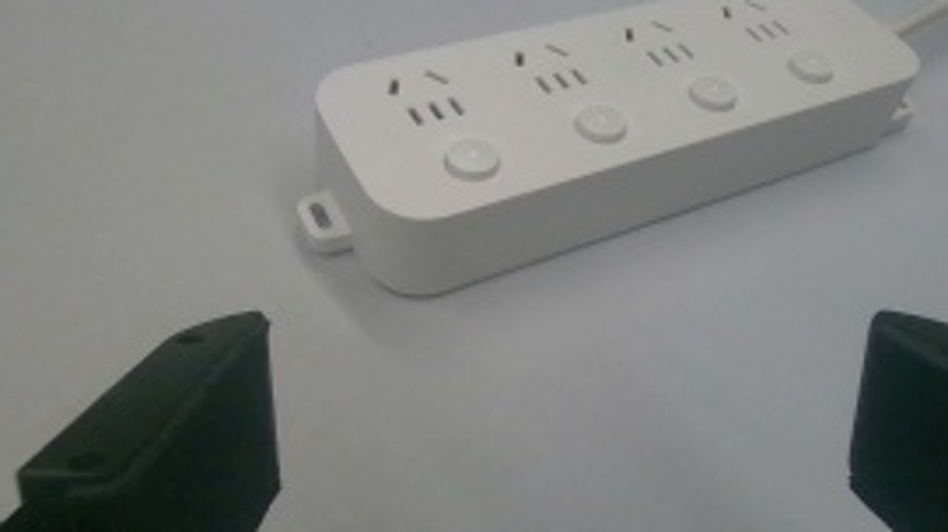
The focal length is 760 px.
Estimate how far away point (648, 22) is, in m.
0.25
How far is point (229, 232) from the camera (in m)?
0.22
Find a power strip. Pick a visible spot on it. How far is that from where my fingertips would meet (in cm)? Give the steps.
Where the fingertips would meet: at (538, 348), depth ≈ 11.2 cm
Power strip: at (519, 141), depth ≈ 21.1 cm
Ahead = object depth − fingertip depth = 21.1 − 11.2 = 9.9 cm
Right of the fingertips ≈ 0.3 cm
Down from the fingertips ≈ -5.1 cm
Distance = √(ahead² + right² + down²) = √(9.9² + 0.3² + (-5.1)²) = 11.1 cm
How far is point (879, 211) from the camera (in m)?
0.26
